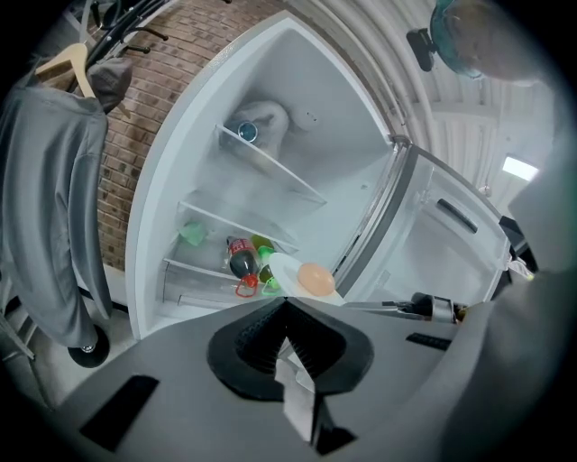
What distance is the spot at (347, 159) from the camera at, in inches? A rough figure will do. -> 18 in
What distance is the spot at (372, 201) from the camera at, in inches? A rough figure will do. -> 13 in
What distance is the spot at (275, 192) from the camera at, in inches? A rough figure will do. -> 26 in
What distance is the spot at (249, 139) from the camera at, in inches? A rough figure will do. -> 13 in
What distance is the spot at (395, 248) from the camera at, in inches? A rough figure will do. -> 11 in
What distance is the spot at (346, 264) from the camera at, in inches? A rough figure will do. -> 13 in
